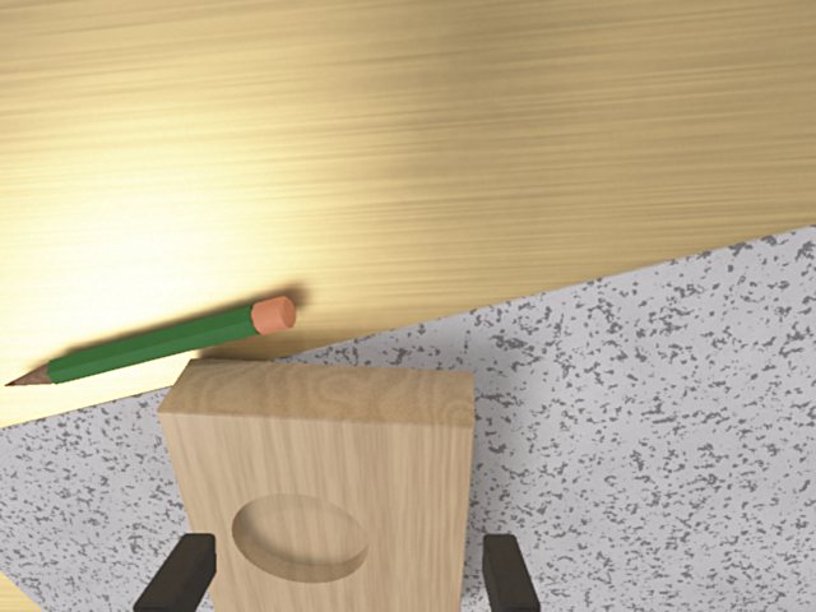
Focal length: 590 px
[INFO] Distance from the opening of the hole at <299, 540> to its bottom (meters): 0.007 m
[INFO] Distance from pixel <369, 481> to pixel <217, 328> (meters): 0.062 m
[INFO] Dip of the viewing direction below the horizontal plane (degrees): 58 deg
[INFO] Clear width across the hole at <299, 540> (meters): 0.044 m
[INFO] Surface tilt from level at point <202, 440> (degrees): 0 deg
